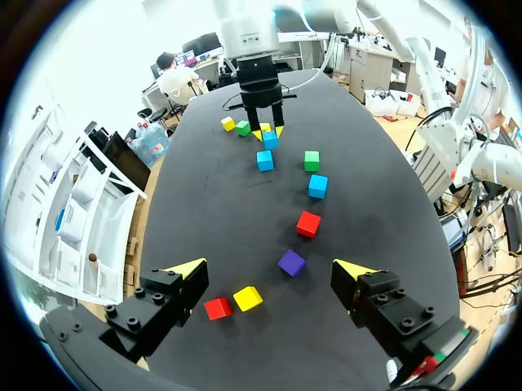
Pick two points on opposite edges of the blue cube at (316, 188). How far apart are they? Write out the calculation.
Physical size ≈ 4.2 cm
Edge pixels: (315, 197), (320, 175)
Apparent size = √((320 − 315)² + (197 − 175)²) = 23 px
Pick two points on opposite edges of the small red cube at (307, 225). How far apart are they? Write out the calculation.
Physical size ≈ 3.6 cm
Edge pixels: (304, 234), (312, 213)
Apparent size = √((312 − 304)² + (234 − 213)²) = 22 px
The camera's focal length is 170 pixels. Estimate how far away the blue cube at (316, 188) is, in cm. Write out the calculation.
Depth = focal length × physical size ÷ apparent size = 170 × 4.2 ÷ 23 = 31.0 cm
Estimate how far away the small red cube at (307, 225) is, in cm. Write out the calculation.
Depth = focal length × physical size ÷ apparent size = 170 × 3.6 ÷ 22 = 27.8 cm
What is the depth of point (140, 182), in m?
1.527
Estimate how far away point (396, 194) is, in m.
0.283
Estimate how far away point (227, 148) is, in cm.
43.9
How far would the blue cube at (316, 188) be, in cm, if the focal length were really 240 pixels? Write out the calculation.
Depth = focal length × physical size ÷ apparent size = 240 × 4.2 ÷ 23 = 43.8 cm
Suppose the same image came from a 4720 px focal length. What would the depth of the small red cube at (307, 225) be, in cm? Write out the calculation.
Depth = focal length × physical size ÷ apparent size = 4720 × 3.6 ÷ 22 = 772.4 cm
